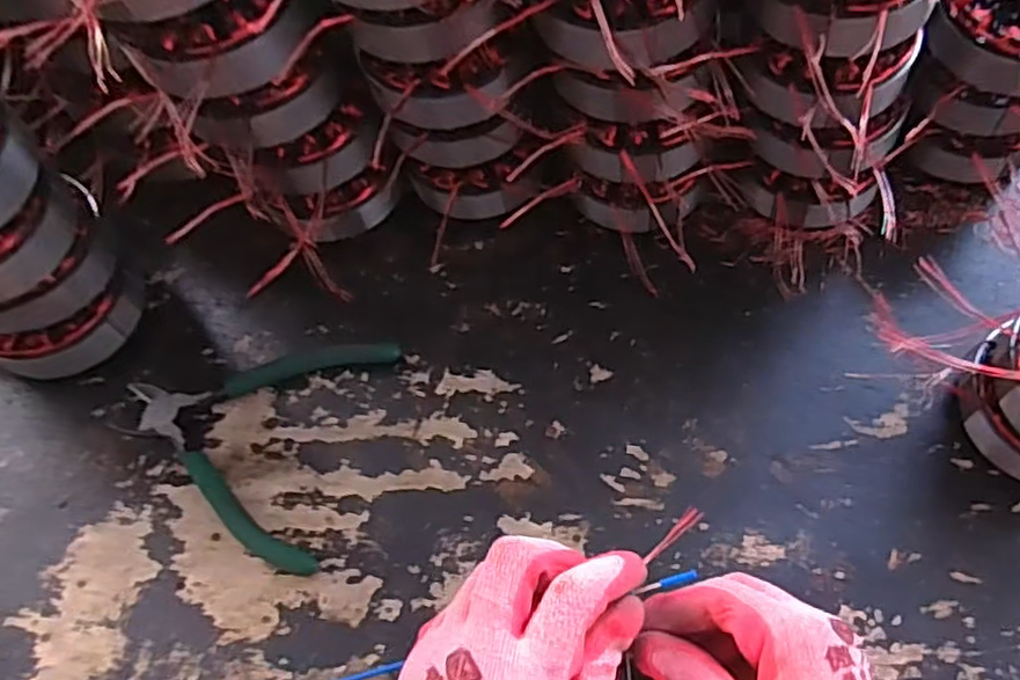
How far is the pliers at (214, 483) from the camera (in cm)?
41.4
